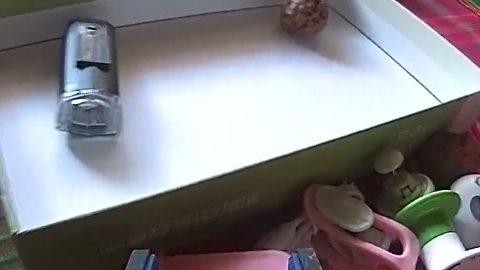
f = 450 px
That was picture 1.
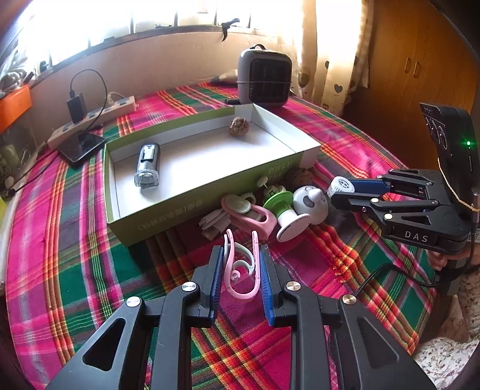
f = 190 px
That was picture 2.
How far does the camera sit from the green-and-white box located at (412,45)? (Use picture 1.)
Approx. 258 millimeters.
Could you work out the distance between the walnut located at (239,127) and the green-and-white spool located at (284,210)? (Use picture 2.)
Approx. 154 millimeters.
